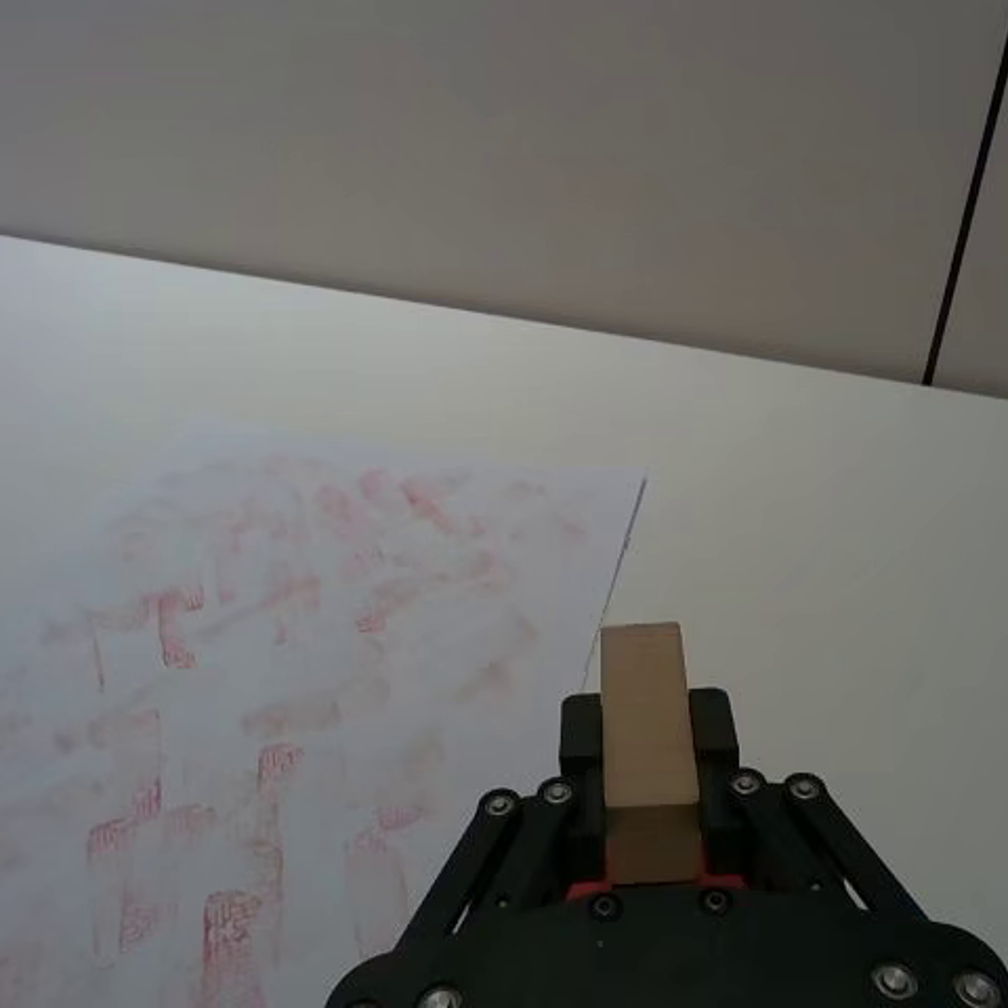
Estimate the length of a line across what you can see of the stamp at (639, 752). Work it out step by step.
Physical size ≈ 1.8 cm
Opposite edges: (601, 754), (696, 751)
Size in pixels = √((696 - 601)² + (754 - 751)²) = 95 px
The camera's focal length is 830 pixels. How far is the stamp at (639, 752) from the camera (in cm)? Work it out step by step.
Depth = focal length · physical size / size in pixels = 830 · 1.8 / 95 = 15.7 cm
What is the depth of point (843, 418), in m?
0.399
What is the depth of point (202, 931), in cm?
20.1
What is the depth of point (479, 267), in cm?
48.3
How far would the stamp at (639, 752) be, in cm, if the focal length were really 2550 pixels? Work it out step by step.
Depth = focal length · physical size / size in pixels = 2550 · 1.8 / 95 = 48.3 cm
